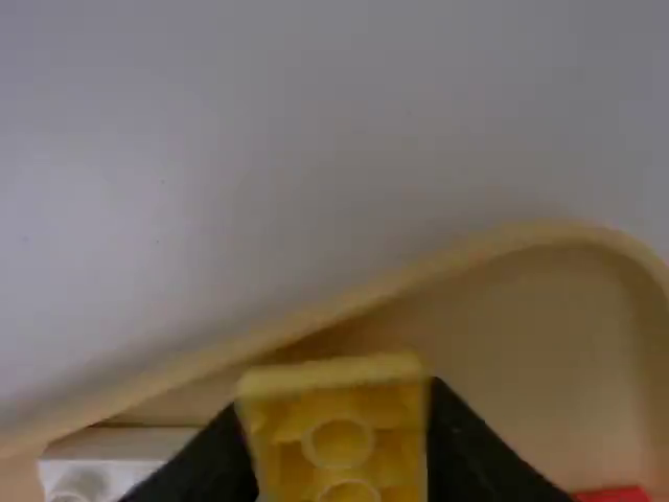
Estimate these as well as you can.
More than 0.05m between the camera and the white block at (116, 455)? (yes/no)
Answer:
yes
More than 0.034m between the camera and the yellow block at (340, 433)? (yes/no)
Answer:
yes
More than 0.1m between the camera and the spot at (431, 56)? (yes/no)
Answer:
no
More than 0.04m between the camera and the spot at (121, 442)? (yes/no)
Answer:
yes
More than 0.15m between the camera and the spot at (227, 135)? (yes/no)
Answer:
no
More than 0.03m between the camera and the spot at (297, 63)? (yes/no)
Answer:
yes
